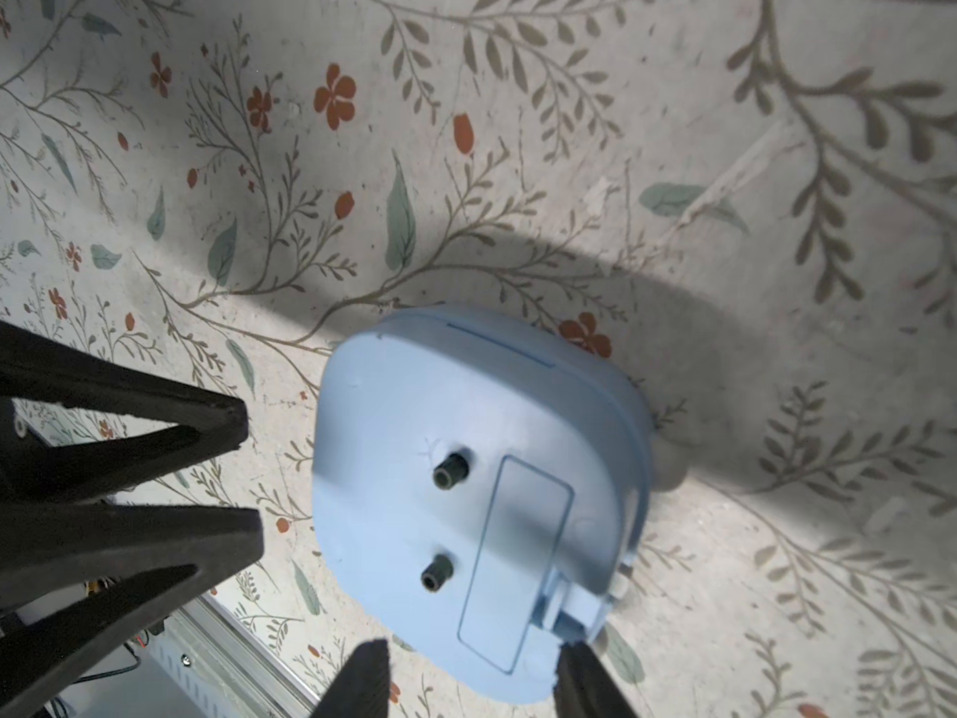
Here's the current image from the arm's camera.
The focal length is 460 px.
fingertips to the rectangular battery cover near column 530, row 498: 1.3in.
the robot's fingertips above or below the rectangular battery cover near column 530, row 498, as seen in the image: Below.
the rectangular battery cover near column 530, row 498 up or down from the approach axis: Up.
